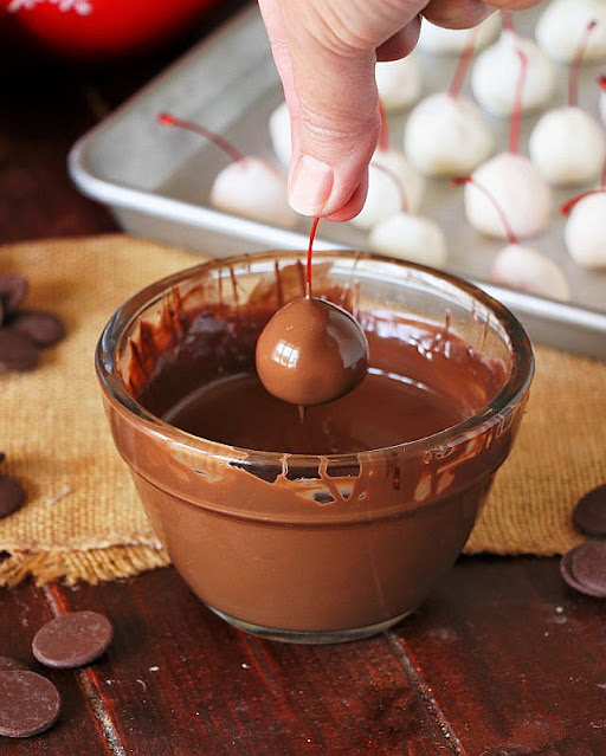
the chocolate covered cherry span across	27 millimetres
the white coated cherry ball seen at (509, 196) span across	30 millimetres
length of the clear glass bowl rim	106 millimetres
